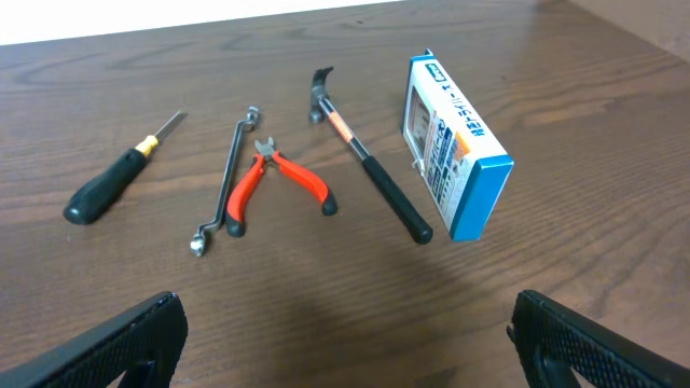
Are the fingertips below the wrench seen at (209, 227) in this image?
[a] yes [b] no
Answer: [a]
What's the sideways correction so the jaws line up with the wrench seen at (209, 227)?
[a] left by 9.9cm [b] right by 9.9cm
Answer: [a]
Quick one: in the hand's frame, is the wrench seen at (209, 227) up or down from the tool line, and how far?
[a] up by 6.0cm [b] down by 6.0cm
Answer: [b]
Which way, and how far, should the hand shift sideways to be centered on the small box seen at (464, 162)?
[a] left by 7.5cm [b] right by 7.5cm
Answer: [b]
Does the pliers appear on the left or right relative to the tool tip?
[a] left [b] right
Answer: [a]
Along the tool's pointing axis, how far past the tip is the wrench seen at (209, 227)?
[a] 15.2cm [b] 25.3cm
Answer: [a]
